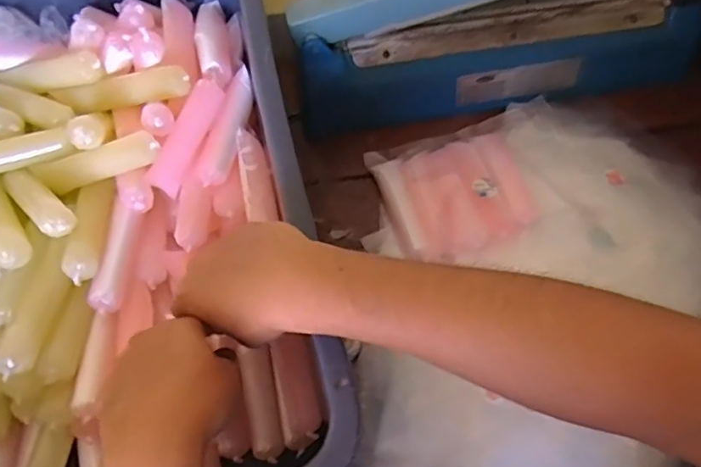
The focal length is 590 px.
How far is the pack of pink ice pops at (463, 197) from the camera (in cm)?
54.6
